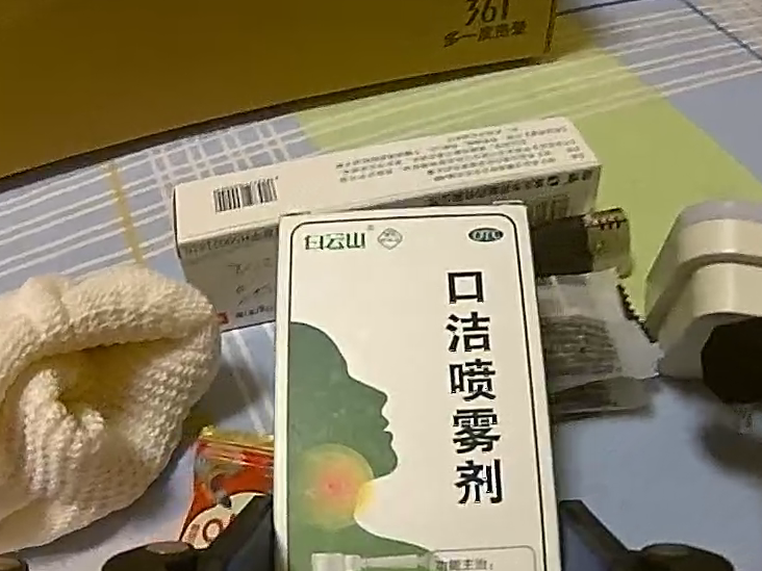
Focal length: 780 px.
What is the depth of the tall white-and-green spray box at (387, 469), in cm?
14.5
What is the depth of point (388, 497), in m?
0.140
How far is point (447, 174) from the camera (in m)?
0.219
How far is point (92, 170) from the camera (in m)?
0.281
